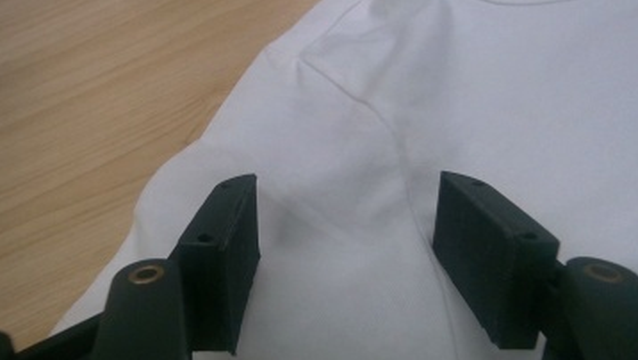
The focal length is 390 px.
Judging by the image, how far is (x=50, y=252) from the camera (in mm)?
125

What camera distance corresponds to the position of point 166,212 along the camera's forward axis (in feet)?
0.415

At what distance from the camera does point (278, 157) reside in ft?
0.431

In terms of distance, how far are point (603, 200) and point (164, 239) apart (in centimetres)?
12.6

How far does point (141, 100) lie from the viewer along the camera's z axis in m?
0.155

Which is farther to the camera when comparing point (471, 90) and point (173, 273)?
point (471, 90)

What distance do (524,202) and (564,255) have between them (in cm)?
1.7

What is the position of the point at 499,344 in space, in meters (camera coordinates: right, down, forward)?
(0.033, 0.030, 0.072)

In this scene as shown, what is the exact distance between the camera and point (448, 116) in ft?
0.430

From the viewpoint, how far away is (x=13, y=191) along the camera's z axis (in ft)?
0.457

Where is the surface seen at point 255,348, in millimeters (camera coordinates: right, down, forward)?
(-17, 45, 102)

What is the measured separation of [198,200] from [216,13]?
0.099 m

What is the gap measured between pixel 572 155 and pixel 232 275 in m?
0.107

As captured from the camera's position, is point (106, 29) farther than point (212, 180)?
Yes

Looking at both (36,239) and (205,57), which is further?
(205,57)

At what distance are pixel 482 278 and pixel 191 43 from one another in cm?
15.0

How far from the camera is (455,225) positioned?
8.6 cm

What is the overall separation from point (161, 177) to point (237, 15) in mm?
86

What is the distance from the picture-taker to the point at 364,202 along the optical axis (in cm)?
11.9

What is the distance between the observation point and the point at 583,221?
10.8cm

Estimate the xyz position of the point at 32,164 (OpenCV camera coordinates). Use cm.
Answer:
(-11.1, -0.6, 14.5)

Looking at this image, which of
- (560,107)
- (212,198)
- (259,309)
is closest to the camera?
(212,198)

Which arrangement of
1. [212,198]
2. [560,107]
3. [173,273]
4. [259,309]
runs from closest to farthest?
[173,273] < [212,198] < [259,309] < [560,107]
